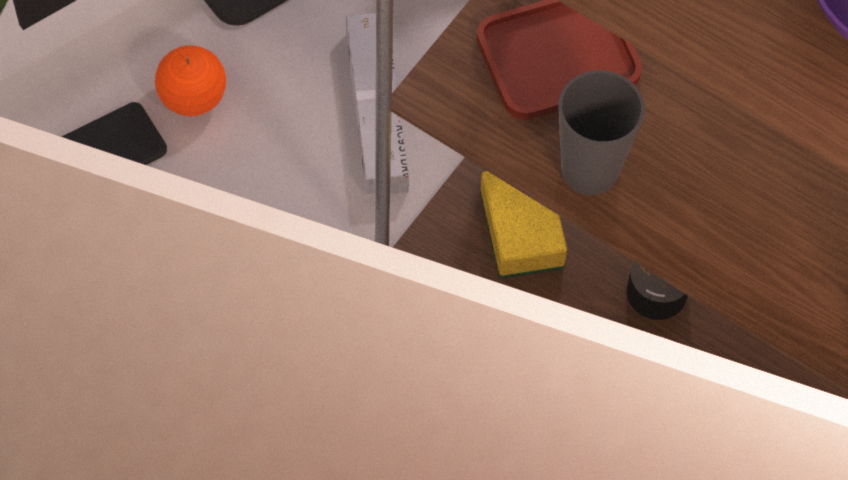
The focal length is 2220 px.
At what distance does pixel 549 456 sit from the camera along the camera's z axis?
1806 mm

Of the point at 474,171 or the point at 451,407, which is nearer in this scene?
the point at 451,407

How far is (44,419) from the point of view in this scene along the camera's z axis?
2.176 metres

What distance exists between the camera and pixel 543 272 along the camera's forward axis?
218.9cm

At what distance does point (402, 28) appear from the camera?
2.322m

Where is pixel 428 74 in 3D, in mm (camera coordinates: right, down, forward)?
(4, -144, 1934)

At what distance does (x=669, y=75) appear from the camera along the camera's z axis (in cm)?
193.9

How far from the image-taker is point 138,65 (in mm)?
2294

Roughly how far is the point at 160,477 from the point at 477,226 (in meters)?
0.401

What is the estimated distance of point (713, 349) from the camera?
215.5 cm

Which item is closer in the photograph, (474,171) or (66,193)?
(66,193)

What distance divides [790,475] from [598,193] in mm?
327

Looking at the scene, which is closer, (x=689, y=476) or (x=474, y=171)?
(x=689, y=476)

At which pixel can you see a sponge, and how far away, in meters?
(521,230), 2.164 meters

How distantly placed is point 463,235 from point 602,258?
139 mm

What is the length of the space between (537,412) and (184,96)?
64.4 cm

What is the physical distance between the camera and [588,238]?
7.241 feet

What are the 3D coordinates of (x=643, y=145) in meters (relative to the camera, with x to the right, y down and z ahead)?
(0.188, -0.081, 1.907)

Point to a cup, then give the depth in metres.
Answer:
(597, 118), 1.868 metres
